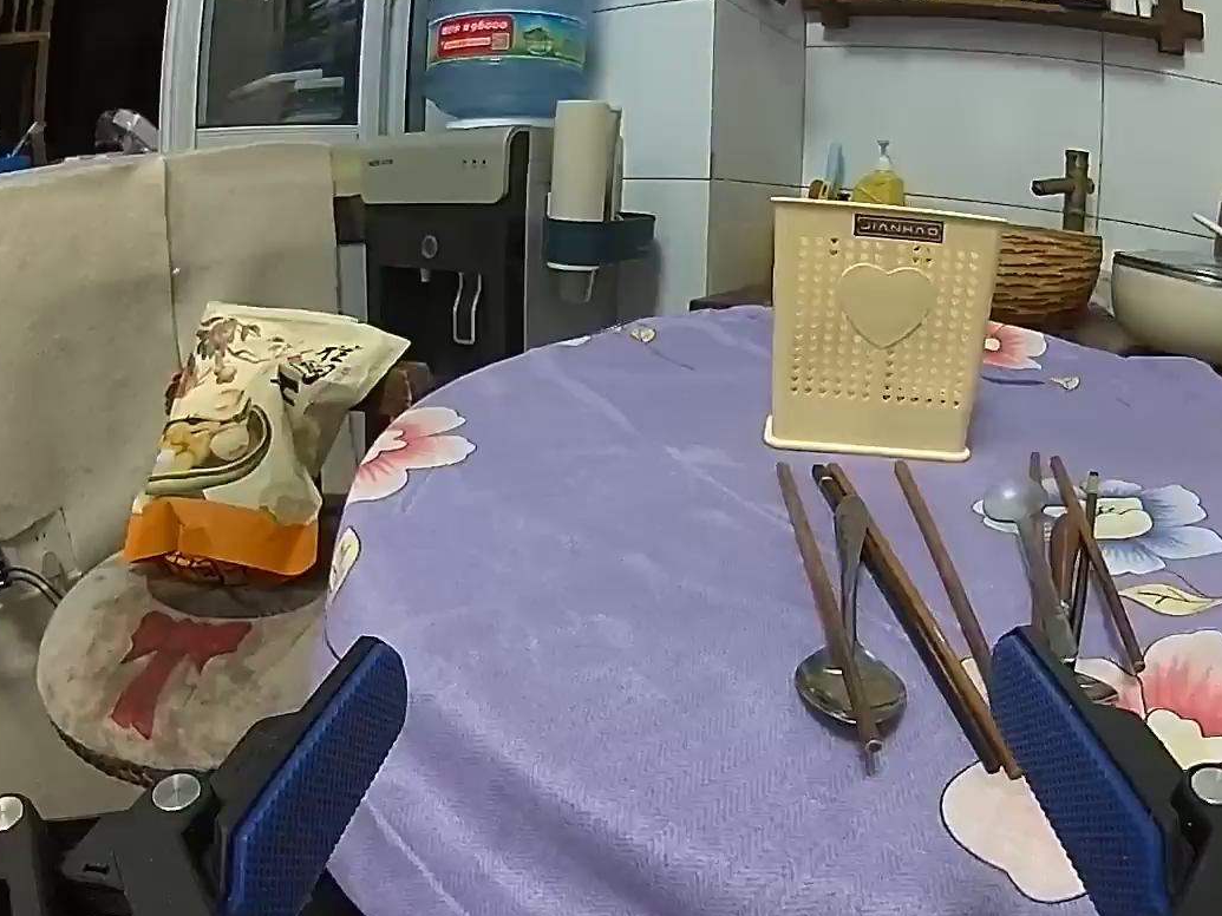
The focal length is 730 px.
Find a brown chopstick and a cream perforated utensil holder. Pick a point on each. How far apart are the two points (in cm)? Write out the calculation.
Brown chopstick: pixel (966, 704), depth ≈ 21.7 cm
Cream perforated utensil holder: pixel (880, 293), depth ≈ 41.2 cm
Gap in the image plane ≈ 17.2 cm
Depth gap = 41.2 − 21.7 = 19.5 cm
Distance = √(gap in the image plane² + depth gap²) = √(17.2² + 19.5²) = 26.0 cm
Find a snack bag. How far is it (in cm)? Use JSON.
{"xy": [263, 394], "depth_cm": 47.7}
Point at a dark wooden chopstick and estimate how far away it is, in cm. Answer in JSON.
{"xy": [789, 490], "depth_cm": 38.0}
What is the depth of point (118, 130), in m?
0.741
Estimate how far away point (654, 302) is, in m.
1.165
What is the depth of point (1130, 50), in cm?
102.4
